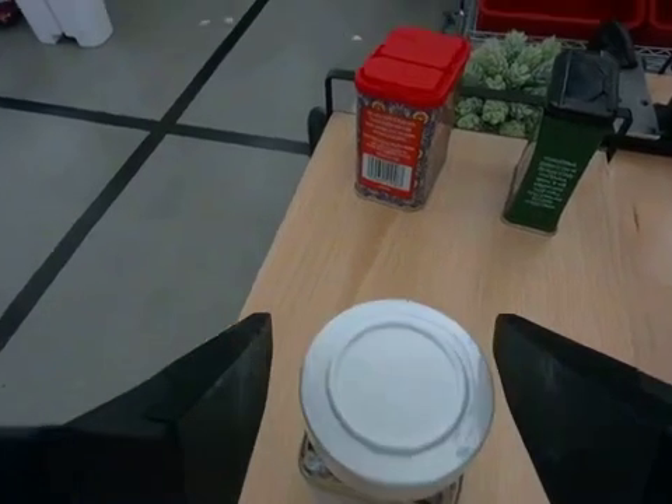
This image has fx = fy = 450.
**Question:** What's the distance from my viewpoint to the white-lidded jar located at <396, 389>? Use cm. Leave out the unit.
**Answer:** 10

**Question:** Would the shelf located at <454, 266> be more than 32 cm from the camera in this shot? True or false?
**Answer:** False

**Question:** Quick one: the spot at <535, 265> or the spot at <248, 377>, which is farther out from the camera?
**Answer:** spot at <535, 265>

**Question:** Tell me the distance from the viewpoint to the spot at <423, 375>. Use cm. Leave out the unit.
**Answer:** 10

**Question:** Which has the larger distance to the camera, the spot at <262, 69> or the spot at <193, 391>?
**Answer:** spot at <262, 69>

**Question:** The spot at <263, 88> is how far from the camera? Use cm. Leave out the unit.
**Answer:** 195

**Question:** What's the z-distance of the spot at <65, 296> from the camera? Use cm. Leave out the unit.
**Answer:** 129

